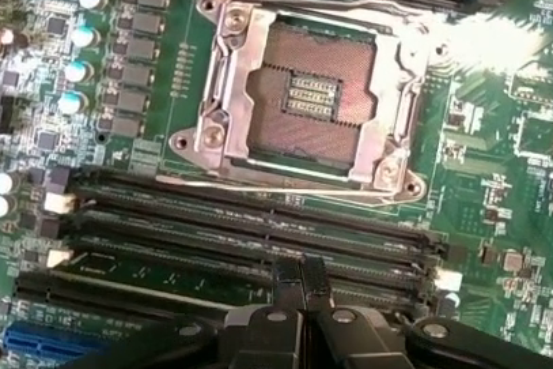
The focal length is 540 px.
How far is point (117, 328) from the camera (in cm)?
21.4
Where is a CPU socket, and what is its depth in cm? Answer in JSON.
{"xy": [307, 112], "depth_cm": 21.0}
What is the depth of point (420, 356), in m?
0.100
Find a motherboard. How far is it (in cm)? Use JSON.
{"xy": [235, 59], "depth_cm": 20.3}
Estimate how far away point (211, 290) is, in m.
0.210
